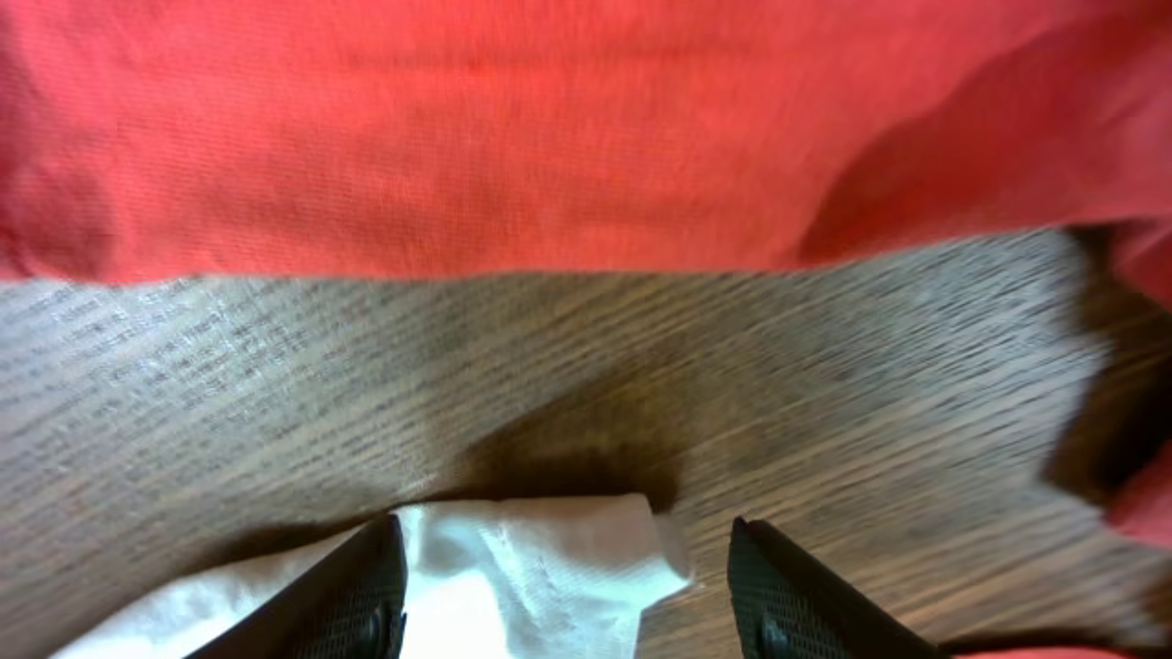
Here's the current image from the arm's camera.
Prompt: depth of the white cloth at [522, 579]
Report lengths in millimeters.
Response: 107

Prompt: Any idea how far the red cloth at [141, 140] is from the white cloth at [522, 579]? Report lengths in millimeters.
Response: 94

